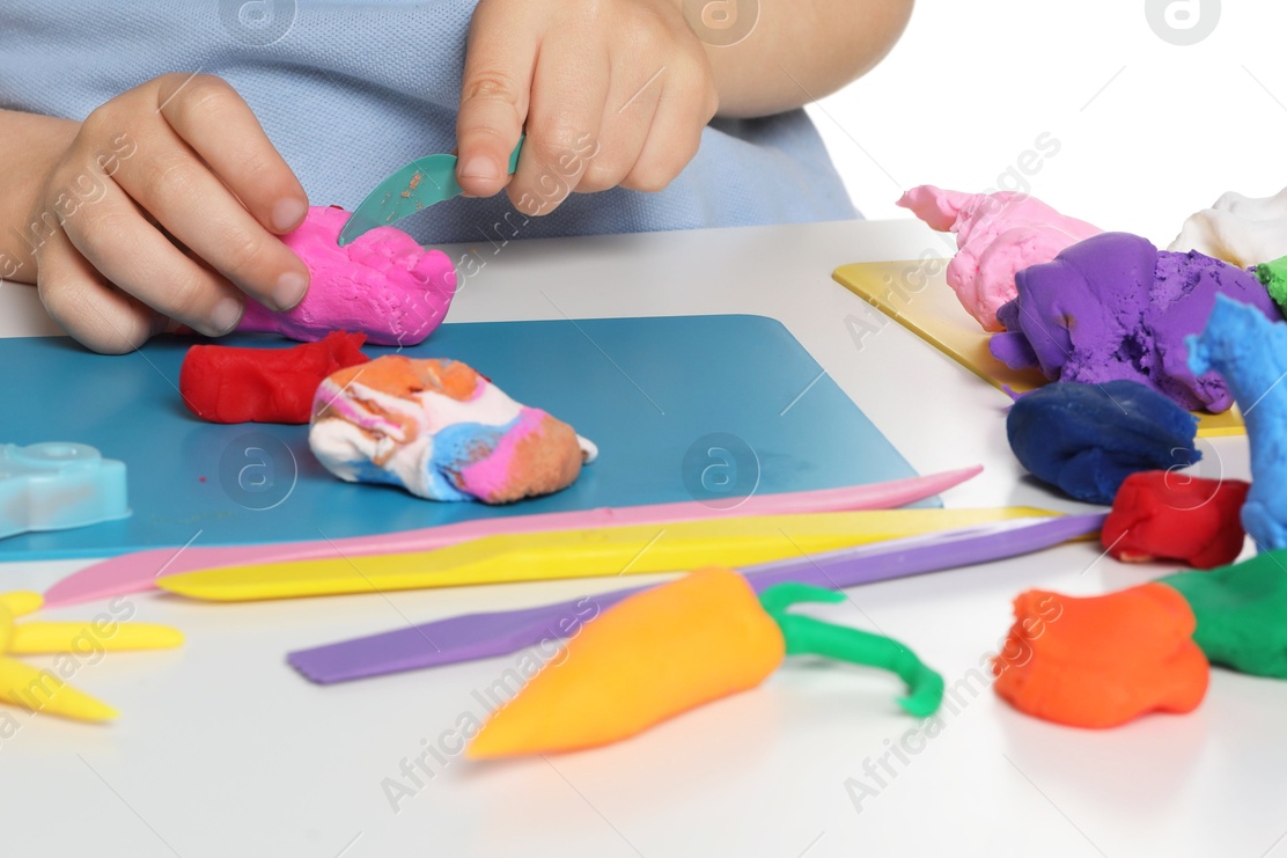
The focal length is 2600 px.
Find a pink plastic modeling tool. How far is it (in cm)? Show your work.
Location: (461, 533)
Edges: (45, 592), (979, 466)
Apparent size = √((979 - 45)² + (592 - 466)²) = 942 px
True size ≈ 16.0 cm
Depth = focal length × true size / apparent size = 2600 × 16.0 / 942 = 44.2 cm
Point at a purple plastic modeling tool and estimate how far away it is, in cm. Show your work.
Location: (581, 610)
Edges: (292, 666), (1103, 515)
Apparent size = √((1103 - 292)² + (666 - 515)²) = 825 px
True size ≈ 13.1 cm
Depth = focal length × true size / apparent size = 2600 × 13.1 / 825 = 41.3 cm
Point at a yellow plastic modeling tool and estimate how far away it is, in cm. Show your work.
Location: (579, 551)
Edges: (156, 580), (1053, 514)
Apparent size = √((1053 - 156)² + (580 - 514)²) = 899 px
True size ≈ 15.0 cm
Depth = focal length × true size / apparent size = 2600 × 15.0 / 899 = 43.4 cm
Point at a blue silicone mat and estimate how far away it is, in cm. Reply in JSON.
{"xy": [240, 474], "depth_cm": 47.9}
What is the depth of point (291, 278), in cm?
54.6
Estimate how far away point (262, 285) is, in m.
0.55
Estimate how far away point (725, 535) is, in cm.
43.9
